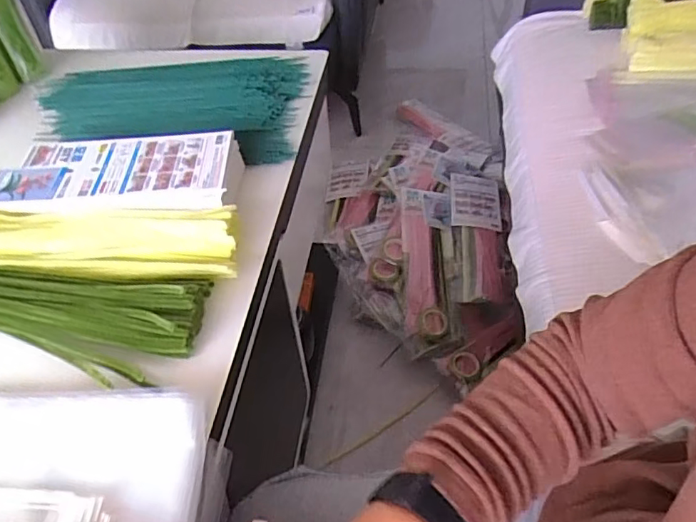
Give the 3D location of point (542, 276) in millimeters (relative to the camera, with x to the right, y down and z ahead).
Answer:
(287, 23, 825)

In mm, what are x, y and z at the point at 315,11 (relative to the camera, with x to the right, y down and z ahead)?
(-84, -642, 1404)

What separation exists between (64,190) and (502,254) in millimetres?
880

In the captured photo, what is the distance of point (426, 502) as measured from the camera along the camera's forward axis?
1.014ft

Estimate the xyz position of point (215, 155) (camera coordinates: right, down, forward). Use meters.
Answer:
(-0.157, -0.126, 0.644)

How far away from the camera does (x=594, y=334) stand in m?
0.35

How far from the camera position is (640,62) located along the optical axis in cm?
109.4

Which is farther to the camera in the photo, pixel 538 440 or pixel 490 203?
pixel 490 203

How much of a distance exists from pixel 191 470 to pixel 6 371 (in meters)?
0.22

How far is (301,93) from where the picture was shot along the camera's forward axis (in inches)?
31.70

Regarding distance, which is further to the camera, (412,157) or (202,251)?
(412,157)

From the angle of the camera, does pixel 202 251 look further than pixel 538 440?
Yes

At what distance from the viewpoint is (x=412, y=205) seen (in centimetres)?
124.3

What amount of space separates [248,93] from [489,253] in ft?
2.07

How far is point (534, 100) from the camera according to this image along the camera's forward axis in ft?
3.56

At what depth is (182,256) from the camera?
22.45 inches

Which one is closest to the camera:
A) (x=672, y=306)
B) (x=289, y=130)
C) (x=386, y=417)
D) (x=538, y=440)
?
(x=672, y=306)

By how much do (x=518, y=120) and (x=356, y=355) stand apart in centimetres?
57.3

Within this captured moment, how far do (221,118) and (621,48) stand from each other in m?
0.91

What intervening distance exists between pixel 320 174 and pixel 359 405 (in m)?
0.70

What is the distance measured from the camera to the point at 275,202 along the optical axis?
665 mm

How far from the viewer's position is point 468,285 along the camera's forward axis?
1.11 m

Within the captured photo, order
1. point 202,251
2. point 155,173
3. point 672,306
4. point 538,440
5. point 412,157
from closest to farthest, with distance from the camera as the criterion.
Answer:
1. point 672,306
2. point 538,440
3. point 202,251
4. point 155,173
5. point 412,157
